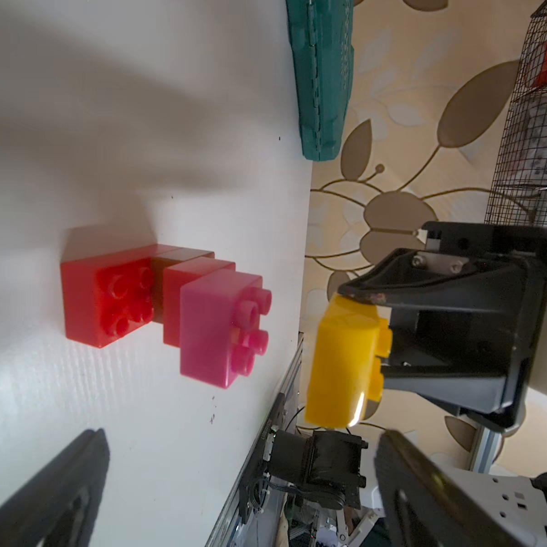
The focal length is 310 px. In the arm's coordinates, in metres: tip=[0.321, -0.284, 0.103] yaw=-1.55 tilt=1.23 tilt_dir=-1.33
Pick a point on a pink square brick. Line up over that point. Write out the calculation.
Pink square brick: pixel (223, 301)
Going straight down, the gripper lands at: (42, 386)
Error right in the picture ≈ 0.014 m
Error up in the picture ≈ 0.039 m
Picture right, in the arm's axes = (cos(yaw), sin(yaw)) = (cos(-1.55), sin(-1.55)) = (0.021, -1.000)
Picture up, in the arm's axes = (-sin(yaw), cos(yaw)) = (1.000, 0.021)
Move = error right × picture right + error up × picture up = 0.014 × (0.021, -1.000) + 0.039 × (1.000, 0.021) = (0.039, -0.013) m
Target = tip + move = (0.321, -0.284) + (0.039, -0.013) = (0.360, -0.297) m
Length of the move = √(0.039² + (-0.013)²) = 0.041 m
Lined up before the move (within 0.02 m)? 0.041 ≥ 0.02, so no
